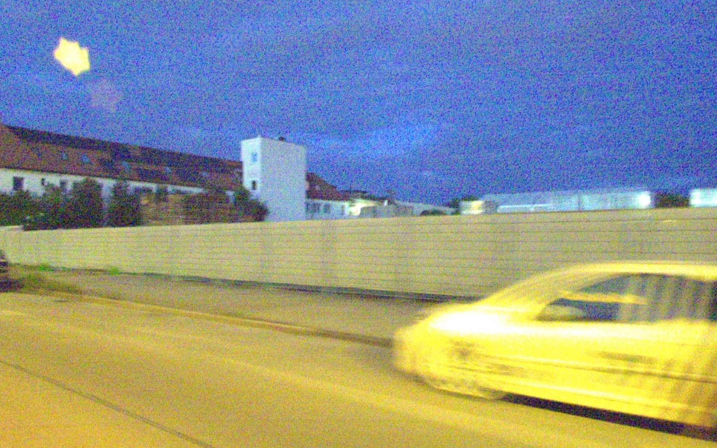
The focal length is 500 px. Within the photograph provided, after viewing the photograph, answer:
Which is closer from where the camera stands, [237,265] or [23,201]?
[237,265]

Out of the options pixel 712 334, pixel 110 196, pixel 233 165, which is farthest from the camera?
pixel 233 165

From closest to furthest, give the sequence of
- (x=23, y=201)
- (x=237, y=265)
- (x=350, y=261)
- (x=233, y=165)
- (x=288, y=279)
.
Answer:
(x=350, y=261) → (x=288, y=279) → (x=237, y=265) → (x=23, y=201) → (x=233, y=165)

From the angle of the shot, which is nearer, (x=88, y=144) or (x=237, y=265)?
(x=237, y=265)

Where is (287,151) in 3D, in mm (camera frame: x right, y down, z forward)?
(-9186, -9069, 64098)

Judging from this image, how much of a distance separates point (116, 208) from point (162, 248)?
30.0 metres

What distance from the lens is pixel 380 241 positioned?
13.4 m

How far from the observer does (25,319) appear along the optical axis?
33.3 ft

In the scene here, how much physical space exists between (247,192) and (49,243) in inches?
1308

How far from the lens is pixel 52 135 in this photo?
47059 mm

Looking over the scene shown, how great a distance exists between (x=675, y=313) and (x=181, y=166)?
191 feet

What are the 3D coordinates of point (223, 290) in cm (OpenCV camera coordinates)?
(-432, 206, 1570)

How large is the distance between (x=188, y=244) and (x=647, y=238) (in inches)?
564

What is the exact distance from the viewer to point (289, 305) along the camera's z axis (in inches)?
474

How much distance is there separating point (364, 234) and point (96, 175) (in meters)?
42.0

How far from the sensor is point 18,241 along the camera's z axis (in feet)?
90.0

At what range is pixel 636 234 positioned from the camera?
9946mm

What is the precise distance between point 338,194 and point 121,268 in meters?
59.1

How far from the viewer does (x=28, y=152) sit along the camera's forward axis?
42562 millimetres

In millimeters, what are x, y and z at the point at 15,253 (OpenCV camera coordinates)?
(-20128, 1680, 27755)

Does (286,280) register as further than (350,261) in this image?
Yes

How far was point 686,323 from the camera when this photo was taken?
4.23 m

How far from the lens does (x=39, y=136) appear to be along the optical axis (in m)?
45.5
